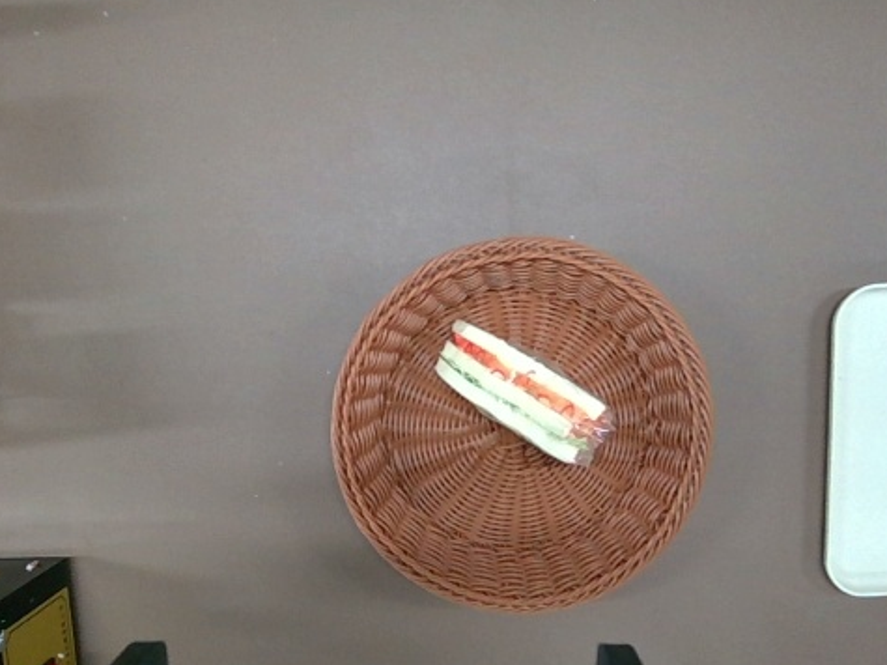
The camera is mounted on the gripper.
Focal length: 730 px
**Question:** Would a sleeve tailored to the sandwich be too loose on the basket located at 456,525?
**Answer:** No.

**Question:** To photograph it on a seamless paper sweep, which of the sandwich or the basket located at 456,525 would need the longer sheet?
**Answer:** The basket.

